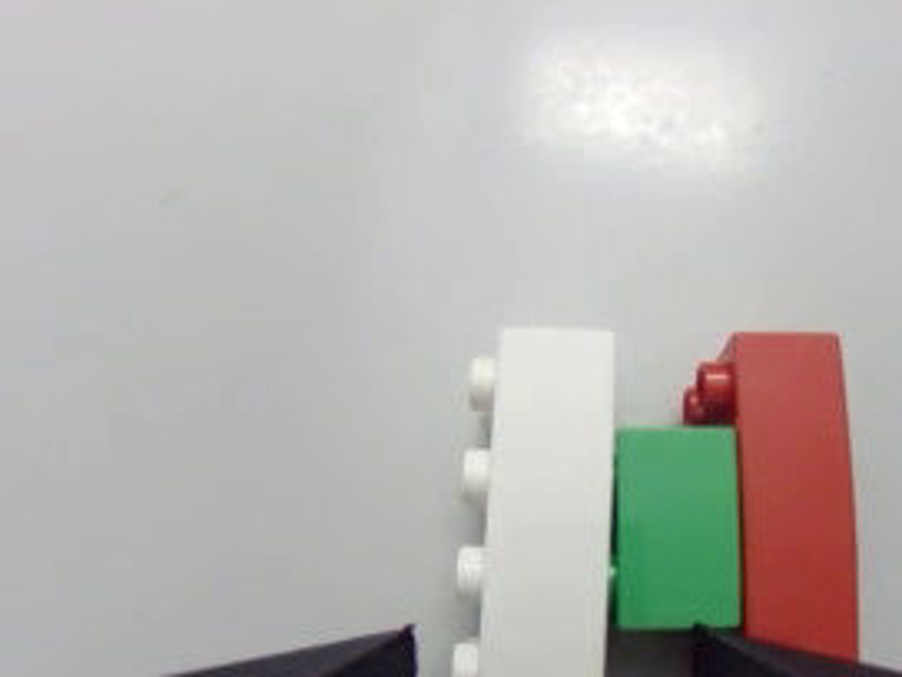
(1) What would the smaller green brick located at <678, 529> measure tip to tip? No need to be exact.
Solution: 31 mm.
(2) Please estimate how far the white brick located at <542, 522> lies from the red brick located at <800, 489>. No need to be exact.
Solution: 41 mm.
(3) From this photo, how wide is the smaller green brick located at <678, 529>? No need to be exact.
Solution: 19 mm.
